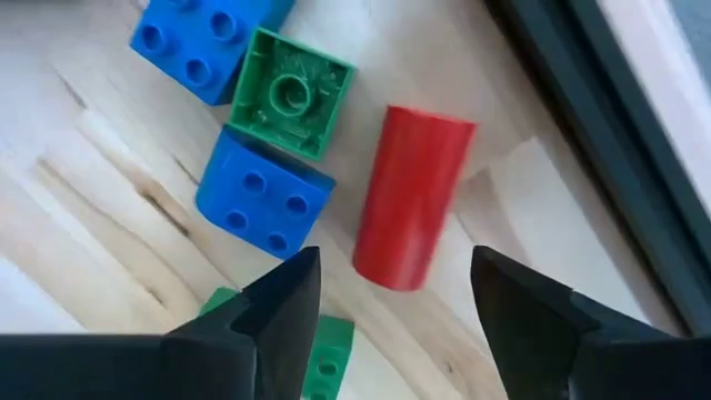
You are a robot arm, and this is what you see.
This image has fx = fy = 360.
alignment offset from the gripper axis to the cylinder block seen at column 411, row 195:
right 5 millimeters; up 18 millimeters
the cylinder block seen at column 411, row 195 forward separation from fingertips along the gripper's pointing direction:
11 millimeters
